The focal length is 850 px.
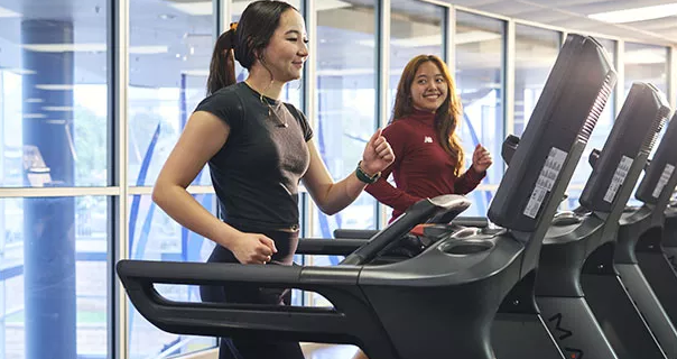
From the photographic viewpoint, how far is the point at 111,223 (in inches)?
166

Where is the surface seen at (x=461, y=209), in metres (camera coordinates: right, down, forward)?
(0.24, 0.06, 1.65)

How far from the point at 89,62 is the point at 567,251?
8.93 feet

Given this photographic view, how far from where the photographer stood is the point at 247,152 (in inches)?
69.2

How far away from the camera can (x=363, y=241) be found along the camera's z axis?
7.03 ft

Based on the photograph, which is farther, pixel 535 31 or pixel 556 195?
pixel 535 31

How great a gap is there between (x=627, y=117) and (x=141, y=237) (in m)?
2.83

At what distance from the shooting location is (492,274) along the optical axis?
1.40 m

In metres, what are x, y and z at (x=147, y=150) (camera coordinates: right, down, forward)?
(-1.00, -0.15, 4.45)

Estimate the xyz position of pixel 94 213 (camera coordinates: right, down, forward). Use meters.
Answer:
(-1.19, 0.17, 4.15)

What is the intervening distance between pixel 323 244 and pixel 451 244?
2.18 ft

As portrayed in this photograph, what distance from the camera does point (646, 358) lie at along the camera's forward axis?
2.67m

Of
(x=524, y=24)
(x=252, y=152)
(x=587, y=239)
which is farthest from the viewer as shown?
(x=524, y=24)

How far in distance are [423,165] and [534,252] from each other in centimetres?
146

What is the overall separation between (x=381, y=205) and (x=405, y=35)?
1.25 metres

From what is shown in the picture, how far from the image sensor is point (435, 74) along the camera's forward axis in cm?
310

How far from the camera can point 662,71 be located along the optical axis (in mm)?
8645

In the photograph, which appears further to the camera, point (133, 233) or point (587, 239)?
point (133, 233)

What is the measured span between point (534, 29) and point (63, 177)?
15.1 ft

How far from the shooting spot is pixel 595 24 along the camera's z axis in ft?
23.6

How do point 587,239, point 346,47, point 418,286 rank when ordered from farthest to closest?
point 346,47 → point 587,239 → point 418,286

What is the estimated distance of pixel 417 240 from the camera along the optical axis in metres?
1.76

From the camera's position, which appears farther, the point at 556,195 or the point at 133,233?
the point at 133,233
